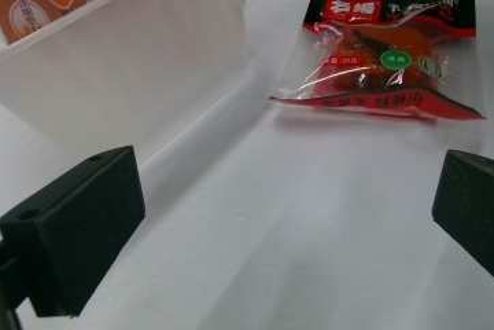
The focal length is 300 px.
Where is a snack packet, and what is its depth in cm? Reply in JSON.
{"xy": [383, 57], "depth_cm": 17.0}
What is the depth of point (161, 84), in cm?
16.1
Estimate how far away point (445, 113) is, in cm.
15.7
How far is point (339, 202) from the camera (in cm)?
15.2
